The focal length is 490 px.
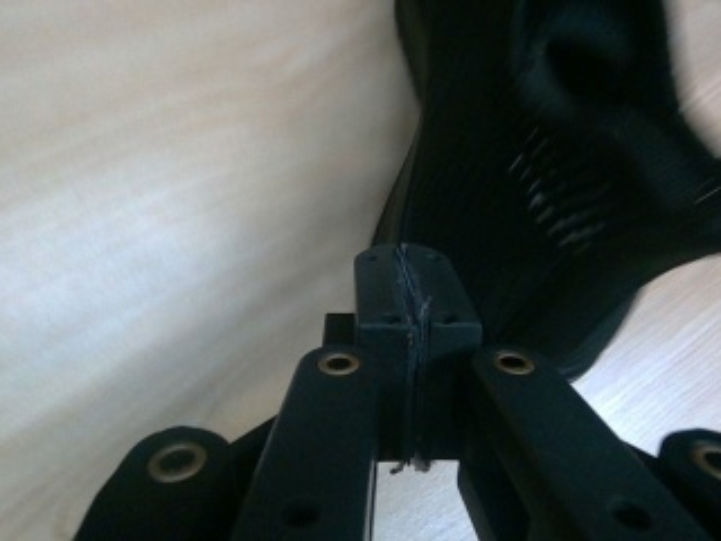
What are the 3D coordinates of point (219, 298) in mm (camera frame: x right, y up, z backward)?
(-51, -10, -177)

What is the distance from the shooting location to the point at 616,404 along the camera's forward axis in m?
0.189

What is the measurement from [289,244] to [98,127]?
0.296ft

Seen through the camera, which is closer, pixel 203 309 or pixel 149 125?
pixel 203 309

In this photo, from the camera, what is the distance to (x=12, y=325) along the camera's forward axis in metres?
0.162

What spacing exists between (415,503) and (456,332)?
110mm

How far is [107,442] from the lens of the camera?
155mm

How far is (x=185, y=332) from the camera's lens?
17.1 cm

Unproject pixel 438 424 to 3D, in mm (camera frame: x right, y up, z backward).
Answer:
(13, -26, -82)

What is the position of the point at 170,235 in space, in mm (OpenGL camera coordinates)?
(-71, 13, -182)

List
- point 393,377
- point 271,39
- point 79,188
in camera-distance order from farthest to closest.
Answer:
point 271,39 > point 79,188 > point 393,377

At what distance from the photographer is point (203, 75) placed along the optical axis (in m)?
0.208

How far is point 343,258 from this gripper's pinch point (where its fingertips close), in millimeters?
79

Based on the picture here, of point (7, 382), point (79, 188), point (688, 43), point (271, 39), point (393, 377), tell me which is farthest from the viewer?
point (688, 43)

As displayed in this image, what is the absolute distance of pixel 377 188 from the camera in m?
0.203

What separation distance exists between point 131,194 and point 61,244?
0.030 meters

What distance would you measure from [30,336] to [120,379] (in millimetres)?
34

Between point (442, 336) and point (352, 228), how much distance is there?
0.120m

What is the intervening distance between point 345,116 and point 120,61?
97 millimetres

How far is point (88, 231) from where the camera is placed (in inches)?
6.97

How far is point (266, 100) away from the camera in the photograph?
8.21 inches

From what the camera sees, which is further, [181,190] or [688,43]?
[688,43]

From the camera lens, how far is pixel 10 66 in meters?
0.194

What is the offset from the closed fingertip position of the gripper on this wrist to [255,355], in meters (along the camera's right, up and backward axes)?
(-0.045, -0.022, -0.059)

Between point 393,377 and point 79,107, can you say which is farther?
point 79,107

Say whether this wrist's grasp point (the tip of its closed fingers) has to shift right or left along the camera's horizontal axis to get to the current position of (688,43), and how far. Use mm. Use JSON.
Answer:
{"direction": "right", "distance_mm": 170}

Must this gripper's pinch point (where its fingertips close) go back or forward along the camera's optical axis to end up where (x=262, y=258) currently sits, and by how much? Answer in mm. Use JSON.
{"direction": "forward", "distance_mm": 71}
